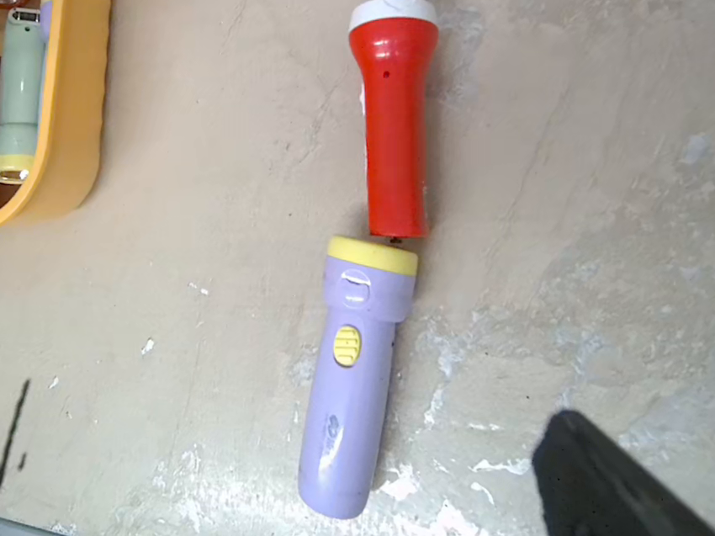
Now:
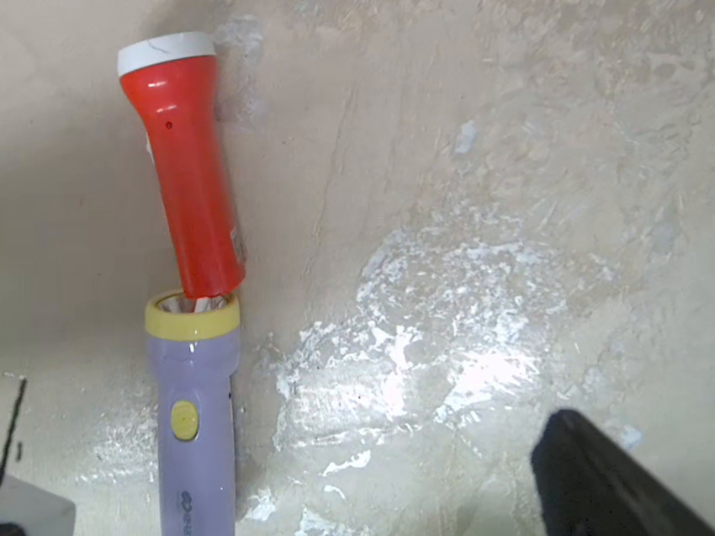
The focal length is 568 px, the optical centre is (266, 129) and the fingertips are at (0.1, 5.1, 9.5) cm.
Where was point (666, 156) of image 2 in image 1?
out of view
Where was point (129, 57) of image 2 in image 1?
[364, 12]
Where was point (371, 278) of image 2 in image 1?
[560, 274]
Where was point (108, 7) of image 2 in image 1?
out of view
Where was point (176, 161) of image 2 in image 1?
[385, 106]
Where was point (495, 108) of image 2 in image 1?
out of view
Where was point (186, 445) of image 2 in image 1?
[344, 371]
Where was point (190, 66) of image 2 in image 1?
[416, 26]
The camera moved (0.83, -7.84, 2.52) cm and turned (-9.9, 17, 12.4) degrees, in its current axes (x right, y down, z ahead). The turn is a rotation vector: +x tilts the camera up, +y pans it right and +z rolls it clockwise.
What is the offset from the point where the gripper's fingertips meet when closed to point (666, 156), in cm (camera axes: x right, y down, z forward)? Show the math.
Same point in image 1: out of view, so can't triangulate
Estimated depth ≈ 26.5 cm
Right of the camera = (x - centre x) × depth / focal length = (666 - 266) × 26.5 / 568 = 18.7 cm
Down from the camera = (y - centre y) × depth / focal length = (156 - 129) × 26.5 / 568 = 1.3 cm
Offset = (right, down, depth) - fingertips = (18.7, 1.3, 26.5) - (0.1, 5.1, 9.5) = (18.6, -3.8, 17.0) cm
Between the fingers? no
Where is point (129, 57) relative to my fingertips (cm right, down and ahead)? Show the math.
Same point in image 1: (364, 12)
Lens distortion: small
With the camera's turn undone = (364, 12) rotated by (9.9, -17, -12.4) degrees = (156, -96)
Parallax in y = -96 - 57 = -153 px
Pixels from centre = -96 - 129 = -225 px
Depth = (focal length × move down - pixels from centre × move ahead) / parallax = (568 × (-7.84) - (-225) × 2.52) / (-153) = (-4453.12 - (-567)) / (-153) = -3886.12 / (-153) = 25.4 cm
Right of the camera ≈ -6.1 cm
Down from the camera ≈ -3.0 cm
Offset = (right, down, depth) - fingertips = (-6.1, -3.0, 25.4) - (0.1, 5.1, 9.5) = (-6.2, -8.1, 15.9) cm
Between the fingers? no
